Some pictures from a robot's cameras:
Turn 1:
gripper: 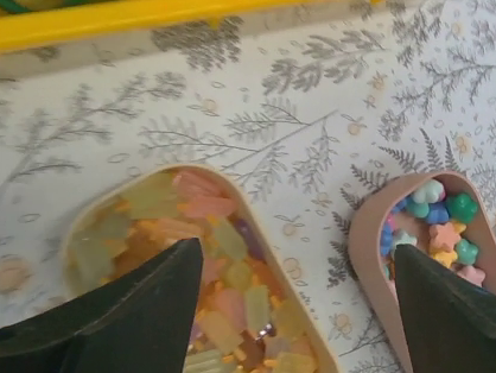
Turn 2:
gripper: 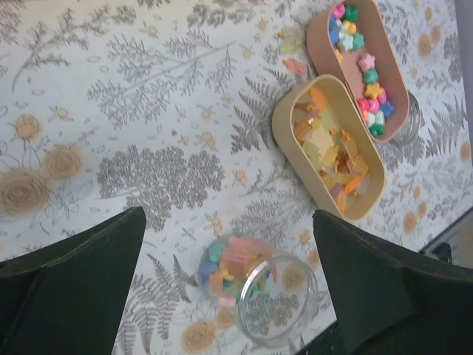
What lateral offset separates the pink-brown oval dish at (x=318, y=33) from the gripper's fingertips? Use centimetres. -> right 10.3
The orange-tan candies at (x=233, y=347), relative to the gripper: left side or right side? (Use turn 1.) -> left
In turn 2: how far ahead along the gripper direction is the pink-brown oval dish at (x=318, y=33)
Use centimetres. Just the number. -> 27.0
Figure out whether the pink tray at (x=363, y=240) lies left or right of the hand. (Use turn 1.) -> right
